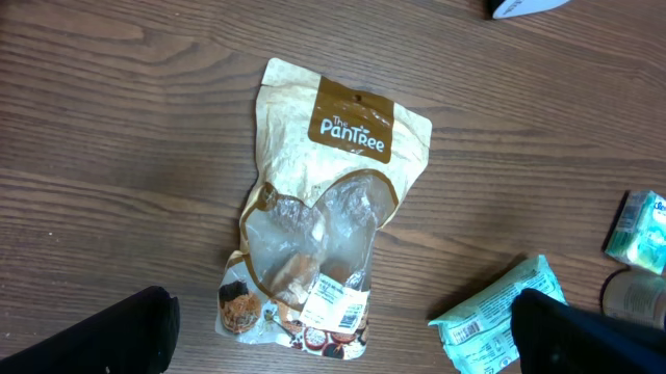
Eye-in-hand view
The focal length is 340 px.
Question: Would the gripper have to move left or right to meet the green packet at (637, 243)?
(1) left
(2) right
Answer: (2)

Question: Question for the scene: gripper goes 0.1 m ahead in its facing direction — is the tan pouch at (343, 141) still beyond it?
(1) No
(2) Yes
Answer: (2)

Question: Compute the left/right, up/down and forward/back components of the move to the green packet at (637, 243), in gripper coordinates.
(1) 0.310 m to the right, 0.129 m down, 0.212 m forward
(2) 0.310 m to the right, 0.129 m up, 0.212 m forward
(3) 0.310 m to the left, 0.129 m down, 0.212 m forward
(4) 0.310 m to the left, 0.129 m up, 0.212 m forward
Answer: (1)

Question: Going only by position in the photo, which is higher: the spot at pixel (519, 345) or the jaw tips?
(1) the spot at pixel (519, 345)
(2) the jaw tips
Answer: (2)

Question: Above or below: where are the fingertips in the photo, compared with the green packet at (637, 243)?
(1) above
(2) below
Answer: (2)

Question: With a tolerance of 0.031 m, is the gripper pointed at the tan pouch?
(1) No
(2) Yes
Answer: (2)

